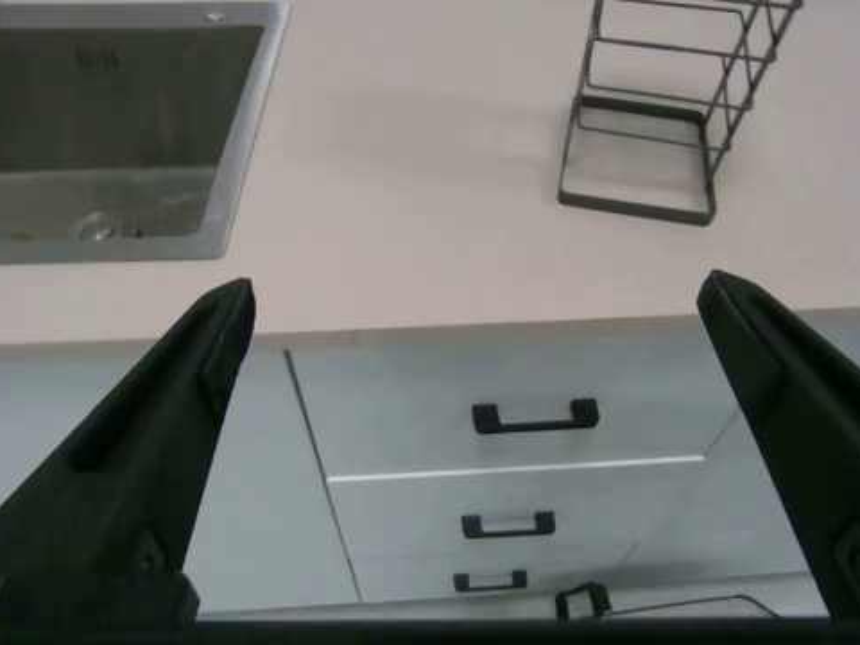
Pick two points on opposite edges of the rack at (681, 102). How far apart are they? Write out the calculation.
Actual size ≈ 14.8 cm
Opposite edges: (580, 82), (741, 114)
Size in pixels = sqrt((741 - 580)^2 + (114 - 82)^2) = 164 px
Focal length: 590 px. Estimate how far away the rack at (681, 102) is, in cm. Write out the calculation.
Distance = focal length * actual size / size in pixels = 590 * 14.8 / 164 = 53.2 cm
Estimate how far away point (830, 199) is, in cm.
44.3
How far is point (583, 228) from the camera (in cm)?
41.1
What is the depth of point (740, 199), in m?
0.44
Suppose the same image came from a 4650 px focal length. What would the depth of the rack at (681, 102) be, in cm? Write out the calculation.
Distance = focal length * actual size / size in pixels = 4650 * 14.8 / 164 = 419.6 cm
